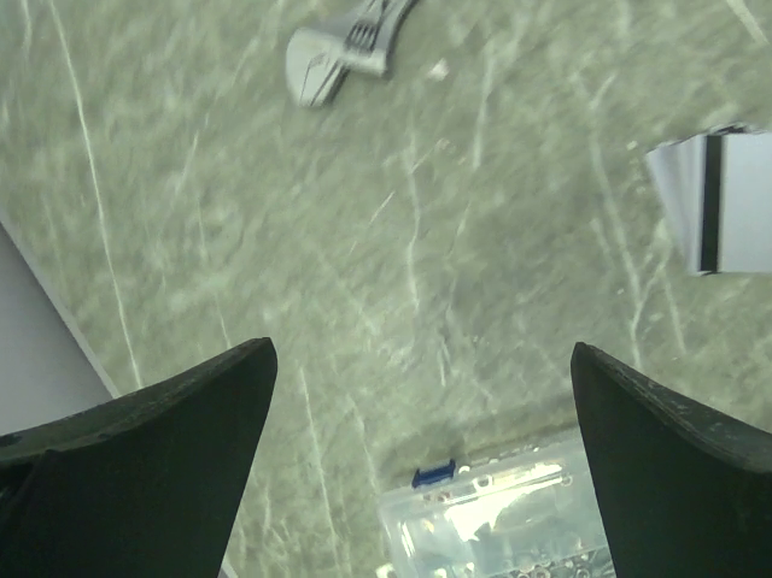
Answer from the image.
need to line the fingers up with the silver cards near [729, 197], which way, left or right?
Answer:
Right.
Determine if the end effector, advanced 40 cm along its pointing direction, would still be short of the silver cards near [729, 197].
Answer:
No.
